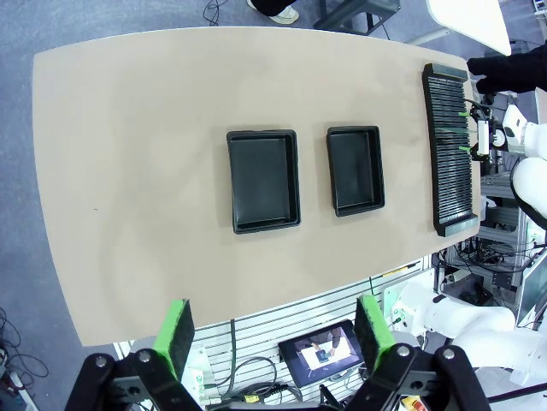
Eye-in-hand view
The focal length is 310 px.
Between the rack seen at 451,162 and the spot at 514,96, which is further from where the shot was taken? The spot at 514,96
